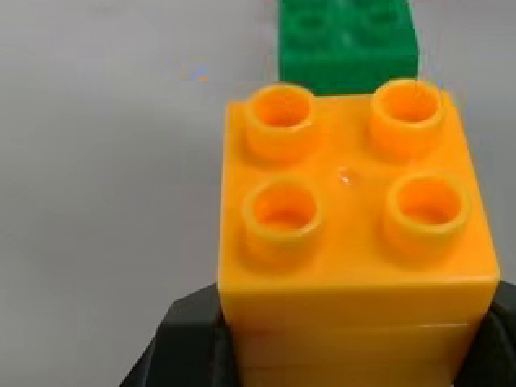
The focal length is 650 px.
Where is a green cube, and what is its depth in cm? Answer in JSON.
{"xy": [347, 43], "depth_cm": 15.0}
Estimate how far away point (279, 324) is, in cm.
8.0
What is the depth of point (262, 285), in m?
0.076
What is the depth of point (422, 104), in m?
0.088
